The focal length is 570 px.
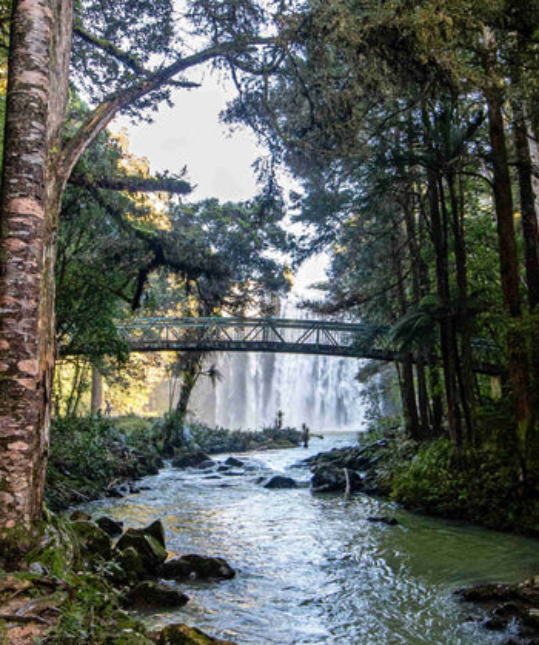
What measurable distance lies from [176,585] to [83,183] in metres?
7.71

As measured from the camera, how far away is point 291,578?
22.8ft

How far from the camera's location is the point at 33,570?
3831mm

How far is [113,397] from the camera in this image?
112 ft

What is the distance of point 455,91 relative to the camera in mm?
7513

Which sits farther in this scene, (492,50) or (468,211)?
(468,211)

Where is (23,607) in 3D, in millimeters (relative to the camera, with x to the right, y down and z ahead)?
(-1368, 1585, 3158)

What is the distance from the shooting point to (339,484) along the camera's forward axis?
14.5 metres

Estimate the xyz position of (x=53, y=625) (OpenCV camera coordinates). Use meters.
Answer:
(-1.13, 1.58, 2.97)

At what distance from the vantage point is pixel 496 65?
330 inches

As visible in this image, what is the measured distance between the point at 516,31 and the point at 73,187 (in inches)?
337

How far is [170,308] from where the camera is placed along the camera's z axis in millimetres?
32198

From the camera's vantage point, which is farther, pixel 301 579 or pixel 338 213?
pixel 338 213

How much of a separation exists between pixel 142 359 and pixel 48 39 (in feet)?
70.0

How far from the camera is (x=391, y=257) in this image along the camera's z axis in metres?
16.8

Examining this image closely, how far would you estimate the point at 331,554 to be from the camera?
8029mm

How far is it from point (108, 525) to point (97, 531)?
2.12 meters

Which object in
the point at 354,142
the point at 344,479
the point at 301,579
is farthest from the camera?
the point at 344,479

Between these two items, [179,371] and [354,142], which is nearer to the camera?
[354,142]

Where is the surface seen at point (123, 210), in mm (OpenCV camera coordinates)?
(-3206, -2476, 12405)

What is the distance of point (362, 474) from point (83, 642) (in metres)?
14.0

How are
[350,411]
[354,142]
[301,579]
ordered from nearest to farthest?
[301,579], [354,142], [350,411]

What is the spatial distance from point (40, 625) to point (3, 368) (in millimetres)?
1833
